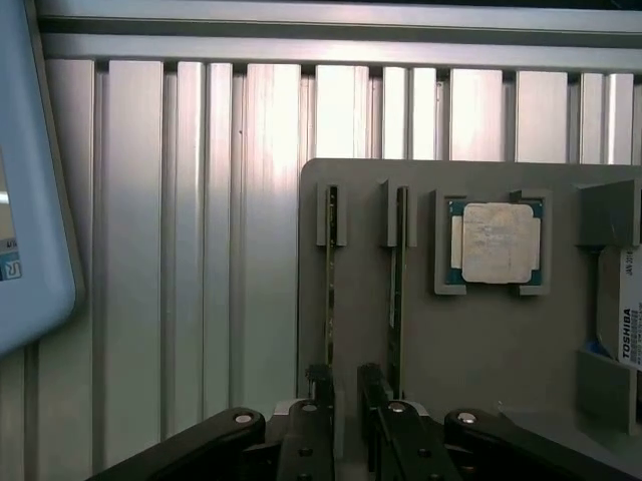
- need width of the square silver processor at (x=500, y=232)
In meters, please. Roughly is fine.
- Around 0.05 meters.
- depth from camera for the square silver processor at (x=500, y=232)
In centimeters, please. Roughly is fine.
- Around 21 centimeters.
